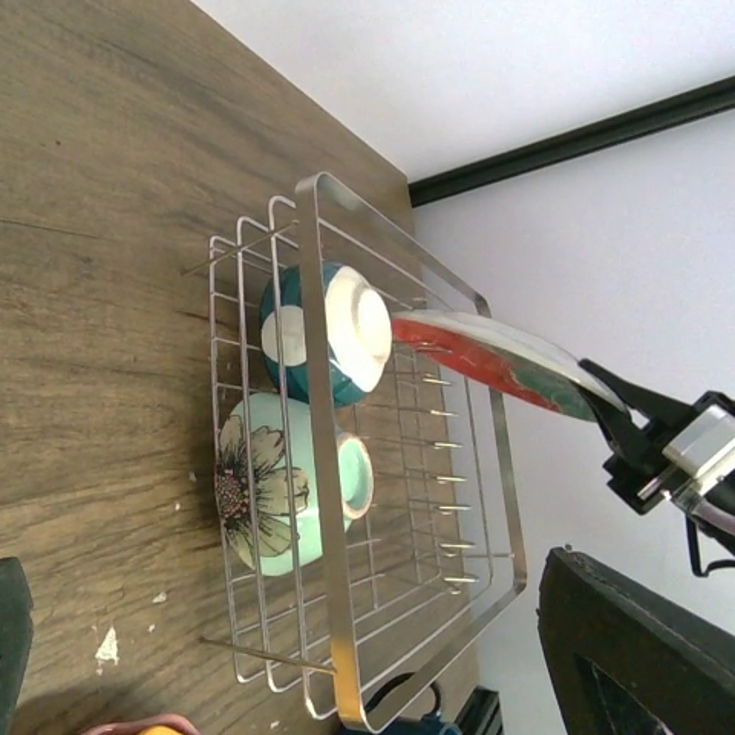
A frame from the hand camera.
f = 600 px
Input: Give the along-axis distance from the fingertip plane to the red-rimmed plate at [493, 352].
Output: The gripper's remaining advance to be level with the red-rimmed plate at [493, 352] is 353 millimetres.
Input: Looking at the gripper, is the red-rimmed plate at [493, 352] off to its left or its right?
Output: To bring the tool in line with the red-rimmed plate at [493, 352], nudge it right.
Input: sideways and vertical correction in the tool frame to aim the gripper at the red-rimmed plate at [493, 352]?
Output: Aligning the claw with the red-rimmed plate at [493, 352] in the tool frame takes 163 millimetres to the right and 108 millimetres down.
